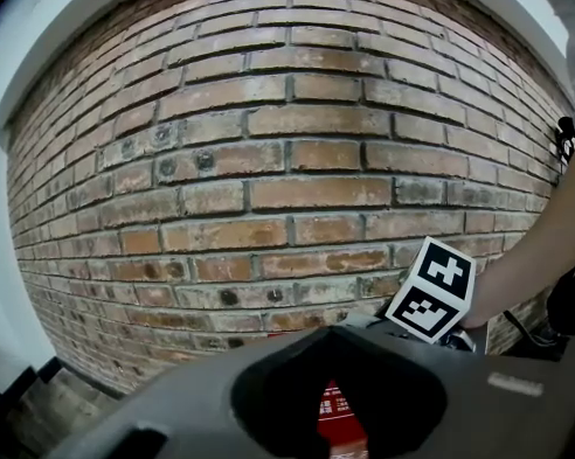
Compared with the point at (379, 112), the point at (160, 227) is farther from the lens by 6 cm.
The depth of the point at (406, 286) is 13 cm.
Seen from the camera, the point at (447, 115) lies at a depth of 23 cm.
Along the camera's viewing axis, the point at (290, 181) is 28 cm out.
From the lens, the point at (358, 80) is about 24 cm away.
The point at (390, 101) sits 24 cm from the camera.
